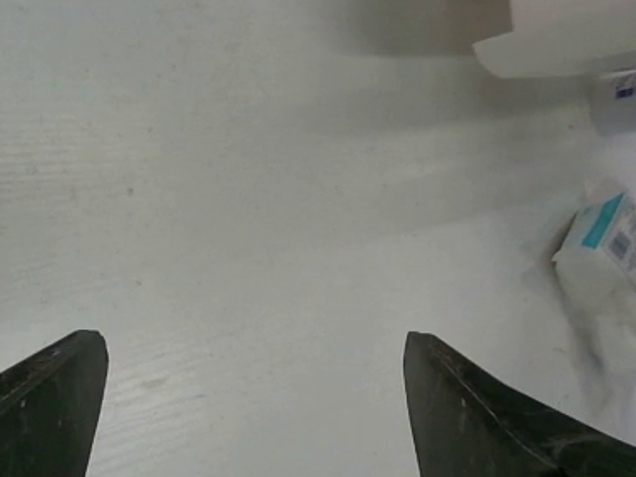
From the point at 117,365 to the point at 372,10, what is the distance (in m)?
0.231

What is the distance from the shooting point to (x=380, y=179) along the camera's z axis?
367 mm

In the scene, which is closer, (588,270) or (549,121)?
(588,270)

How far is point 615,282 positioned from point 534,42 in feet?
0.724

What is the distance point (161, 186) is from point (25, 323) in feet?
0.263

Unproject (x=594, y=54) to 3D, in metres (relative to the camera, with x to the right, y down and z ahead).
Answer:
(0.112, -0.074, 0.277)

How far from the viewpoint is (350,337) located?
350 millimetres

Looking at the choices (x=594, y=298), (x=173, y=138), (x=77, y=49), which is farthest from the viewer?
(x=594, y=298)

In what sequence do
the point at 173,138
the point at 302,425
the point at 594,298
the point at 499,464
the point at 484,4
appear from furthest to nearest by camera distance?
the point at 594,298 > the point at 484,4 > the point at 302,425 > the point at 173,138 > the point at 499,464

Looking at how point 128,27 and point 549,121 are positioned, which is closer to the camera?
point 128,27

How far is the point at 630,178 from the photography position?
547mm

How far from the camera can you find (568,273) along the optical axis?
0.449 metres

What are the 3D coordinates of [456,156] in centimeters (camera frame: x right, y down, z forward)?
(8.3, -4.9, 40.8)

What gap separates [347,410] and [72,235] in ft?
0.568

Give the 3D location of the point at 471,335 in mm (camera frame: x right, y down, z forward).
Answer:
(95, 61, 414)

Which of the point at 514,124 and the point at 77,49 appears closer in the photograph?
the point at 77,49

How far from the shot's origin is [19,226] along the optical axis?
24.3cm

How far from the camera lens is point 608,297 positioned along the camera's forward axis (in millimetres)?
459

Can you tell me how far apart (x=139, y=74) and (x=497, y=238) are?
0.257 m

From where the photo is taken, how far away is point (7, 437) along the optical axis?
95 mm

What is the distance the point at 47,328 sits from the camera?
0.816 ft

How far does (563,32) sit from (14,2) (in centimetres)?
21.5

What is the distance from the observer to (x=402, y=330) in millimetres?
376
